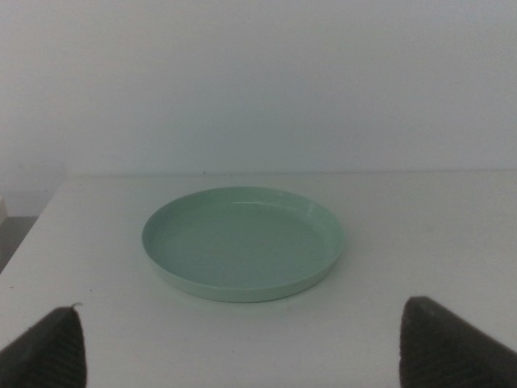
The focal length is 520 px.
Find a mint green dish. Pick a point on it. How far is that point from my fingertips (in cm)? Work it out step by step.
Where the fingertips would meet: at (247, 334), depth ≈ 11.9 cm
Mint green dish: at (242, 242), depth ≈ 48.2 cm
Forward = object depth - fingertip depth = 48.2 - 11.9 = 36.3 cm
Right of the fingertips ≈ 0.6 cm
Down from the fingertips ≈ 0.3 cm
Straight-line distance = sqrt(forward^2 + right^2 + down^2) = sqrt(36.3^2 + 0.6^2 + 0.3^2) = 36.3 cm
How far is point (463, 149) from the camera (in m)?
0.624
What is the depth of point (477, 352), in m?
0.089
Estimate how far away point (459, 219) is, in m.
0.520
